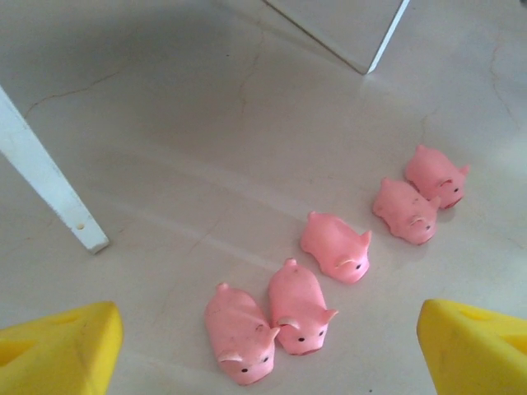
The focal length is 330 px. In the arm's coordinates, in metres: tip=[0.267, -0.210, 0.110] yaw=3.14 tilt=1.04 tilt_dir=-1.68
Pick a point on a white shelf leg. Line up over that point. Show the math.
White shelf leg: pixel (45, 177)
Going straight down, the gripper lands at: (244, 352)
Error right in the image ≈ -0.087 m
Error up in the image ≈ 0.056 m
Image right, in the arm's axes = (cos(yaw), sin(yaw)) = (cos(3.14), sin(3.14)) = (-1.000, 0.002)
Image up, in the arm's axes = (-sin(yaw), cos(yaw)) = (-0.002, -1.000)
Move = error right × image right + error up × image up = -0.087 × (-1.000, 0.002) + 0.056 × (-0.002, -1.000) = (0.087, -0.056) m
Target = tip + move = (0.267, -0.210) + (0.087, -0.056) = (0.354, -0.266) m
Distance to move = √(0.087² + (-0.056)²) = 0.103 m
Lined up before moving (within 0.02 m)? 0.103 ≥ 0.02, so no
